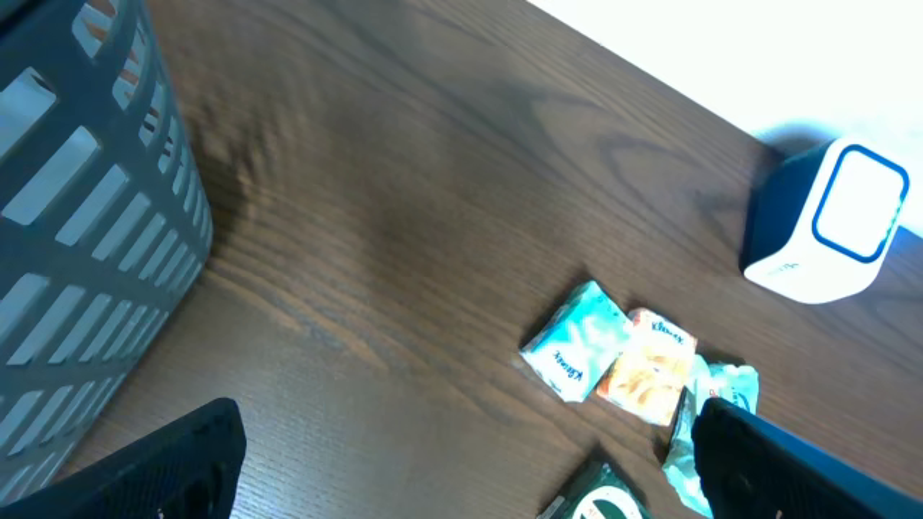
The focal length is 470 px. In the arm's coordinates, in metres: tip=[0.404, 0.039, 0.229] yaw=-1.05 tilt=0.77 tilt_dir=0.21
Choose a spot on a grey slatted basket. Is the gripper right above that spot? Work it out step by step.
Grey slatted basket: pixel (104, 214)
Spot straight below the gripper: (361, 398)
Error right in the picture ≈ -0.103 m
Error up in the picture ≈ 0.063 m
Picture right, in the arm's axes = (cos(yaw), sin(yaw)) = (cos(-1.05), sin(-1.05)) = (0.498, -0.867)
Picture up, in the arm's axes = (-sin(yaw), cos(yaw)) = (0.867, 0.498)
Move = error right × picture right + error up × picture up = -0.103 × (0.498, -0.867) + 0.063 × (0.867, 0.498) = (0.003, 0.121) m
Goal = tip + move = (0.404, 0.039) + (0.003, 0.121) = (0.407, 0.160) m
Distance to move = √(0.003² + 0.121²) = 0.121 m
Lined up (within 0.02 m)? 0.121 ≥ 0.02, so no
